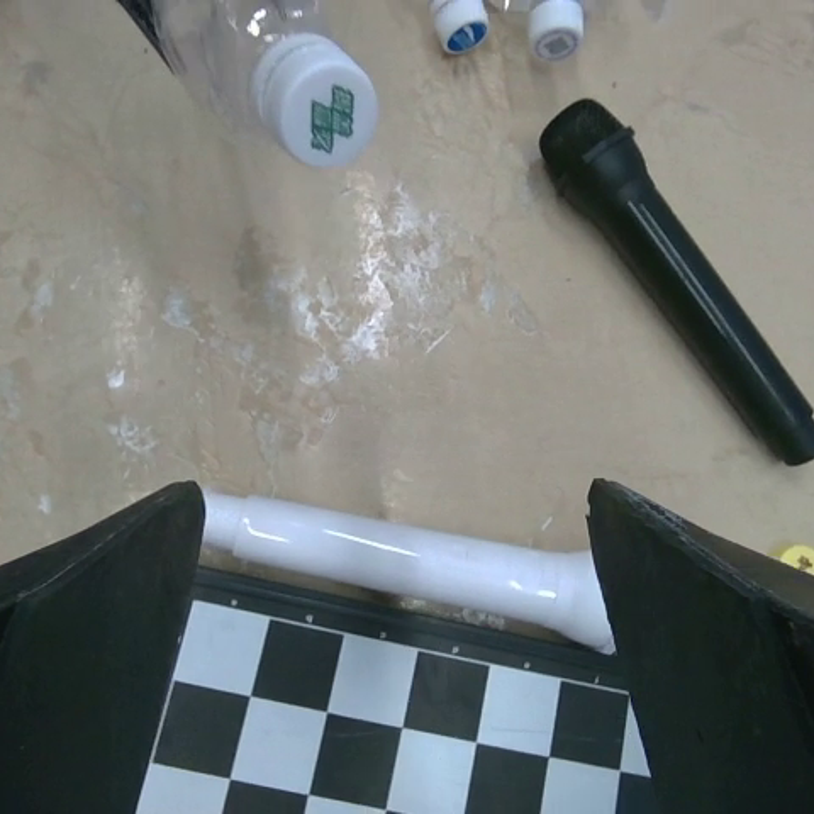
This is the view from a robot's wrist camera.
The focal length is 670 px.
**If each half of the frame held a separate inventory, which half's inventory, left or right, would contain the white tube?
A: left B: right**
B

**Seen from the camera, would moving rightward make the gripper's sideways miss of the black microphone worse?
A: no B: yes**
A

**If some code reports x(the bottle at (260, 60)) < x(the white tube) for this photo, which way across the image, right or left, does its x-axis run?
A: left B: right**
B

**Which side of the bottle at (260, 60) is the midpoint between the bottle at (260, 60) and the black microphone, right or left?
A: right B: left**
A

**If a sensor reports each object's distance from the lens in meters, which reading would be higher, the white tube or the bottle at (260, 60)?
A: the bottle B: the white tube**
B

